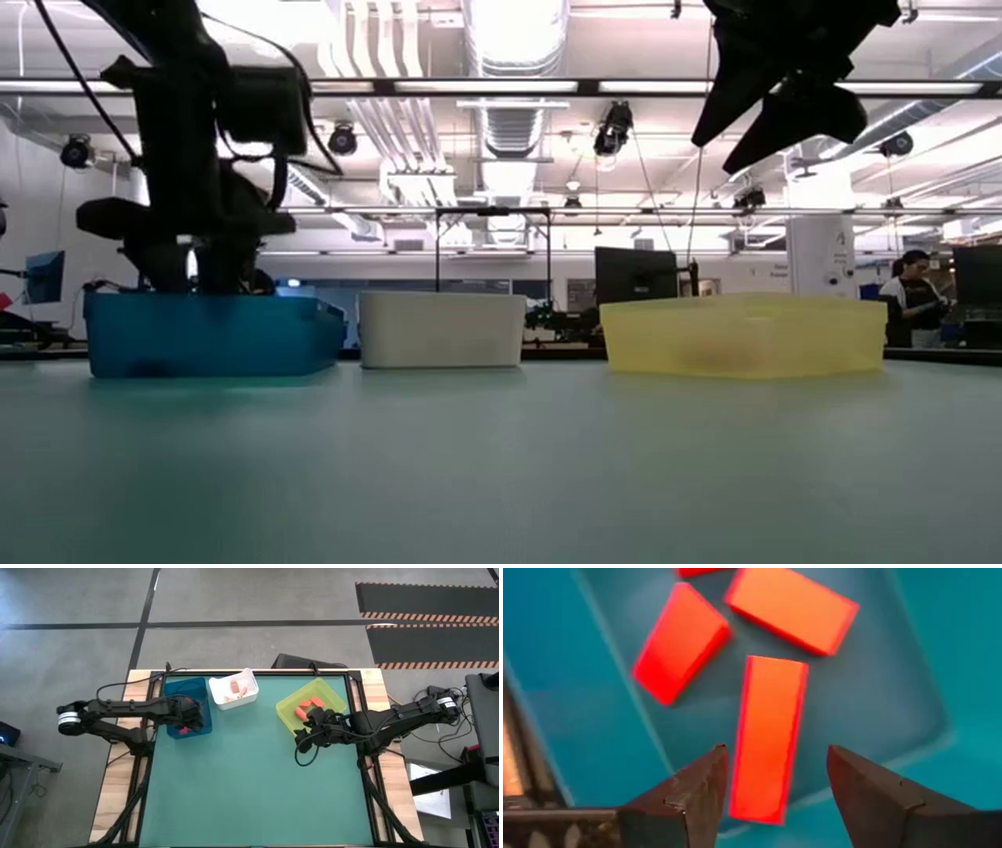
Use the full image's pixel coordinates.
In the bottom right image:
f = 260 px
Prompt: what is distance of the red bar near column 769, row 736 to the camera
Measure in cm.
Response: The depth is 13.8 cm.

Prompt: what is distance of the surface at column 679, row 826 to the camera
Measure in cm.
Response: The depth is 5.4 cm.

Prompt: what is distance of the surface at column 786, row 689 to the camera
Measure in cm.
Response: The depth is 13.6 cm.

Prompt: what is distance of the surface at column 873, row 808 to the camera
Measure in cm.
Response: The depth is 7.0 cm.

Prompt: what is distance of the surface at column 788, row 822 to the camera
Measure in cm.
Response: The depth is 15.9 cm.

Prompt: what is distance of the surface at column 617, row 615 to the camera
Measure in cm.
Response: The depth is 15.7 cm.

